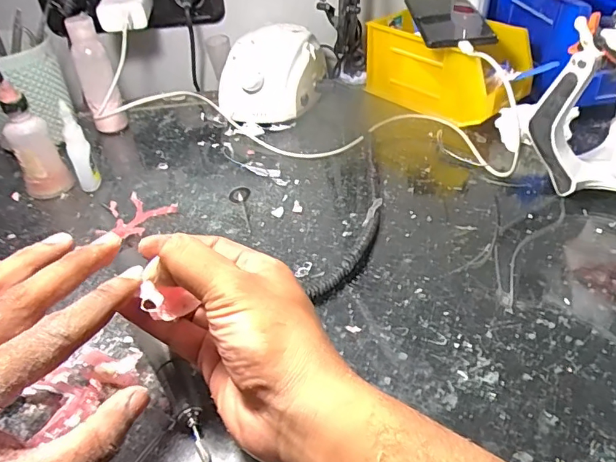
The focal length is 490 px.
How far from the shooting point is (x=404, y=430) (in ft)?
0.64

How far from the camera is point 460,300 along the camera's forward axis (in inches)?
14.13

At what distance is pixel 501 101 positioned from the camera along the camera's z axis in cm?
53.7

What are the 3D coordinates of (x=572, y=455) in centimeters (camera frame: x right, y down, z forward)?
(14.6, 12.4, 26.9)

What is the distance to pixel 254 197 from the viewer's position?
46.2cm

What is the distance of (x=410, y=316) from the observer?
0.35 metres

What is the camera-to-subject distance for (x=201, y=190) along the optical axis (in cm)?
48.0

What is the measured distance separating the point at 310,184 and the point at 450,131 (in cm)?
17.0

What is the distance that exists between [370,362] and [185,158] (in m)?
0.32

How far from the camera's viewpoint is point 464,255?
15.53 inches

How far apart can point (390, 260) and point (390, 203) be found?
73 mm

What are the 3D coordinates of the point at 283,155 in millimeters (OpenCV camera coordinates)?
(-26, -82, 529)

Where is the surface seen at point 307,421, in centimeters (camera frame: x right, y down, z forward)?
(0.0, 7.9, 20.3)

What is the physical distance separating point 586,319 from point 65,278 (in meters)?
0.33

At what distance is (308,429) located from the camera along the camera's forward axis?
203 millimetres

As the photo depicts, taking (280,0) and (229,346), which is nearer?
(229,346)

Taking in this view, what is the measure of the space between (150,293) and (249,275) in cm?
5.3

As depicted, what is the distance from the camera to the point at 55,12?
1.831ft

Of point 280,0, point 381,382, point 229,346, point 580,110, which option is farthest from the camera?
point 280,0

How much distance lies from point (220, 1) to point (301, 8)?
13.2 cm

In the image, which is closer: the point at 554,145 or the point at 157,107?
the point at 554,145

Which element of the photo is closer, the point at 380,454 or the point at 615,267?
the point at 380,454

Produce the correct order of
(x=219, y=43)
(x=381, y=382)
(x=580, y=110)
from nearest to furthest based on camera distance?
(x=381, y=382)
(x=580, y=110)
(x=219, y=43)
